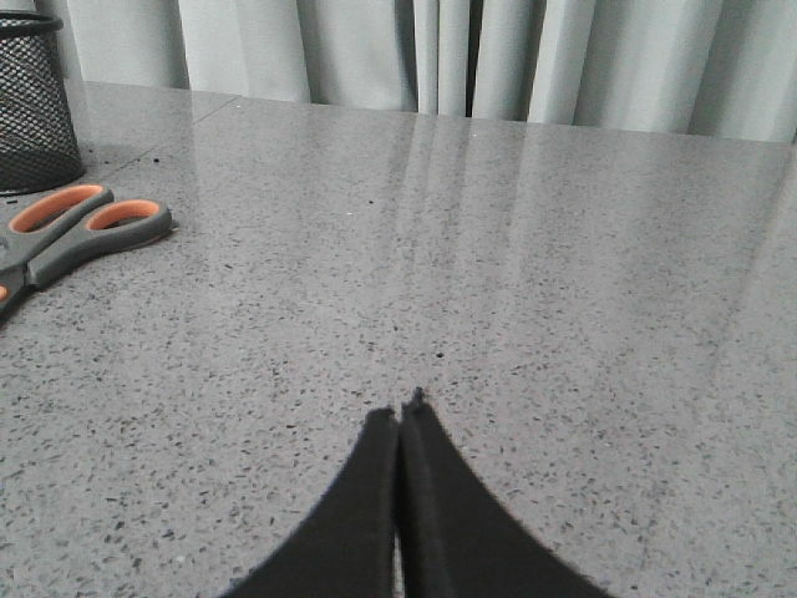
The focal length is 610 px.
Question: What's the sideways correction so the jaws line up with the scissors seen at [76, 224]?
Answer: 174 millimeters to the left.

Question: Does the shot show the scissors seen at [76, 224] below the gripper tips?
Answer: No.

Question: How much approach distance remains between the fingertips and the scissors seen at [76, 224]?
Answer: ~228 millimeters.

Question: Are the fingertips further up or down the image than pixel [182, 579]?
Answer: Up.

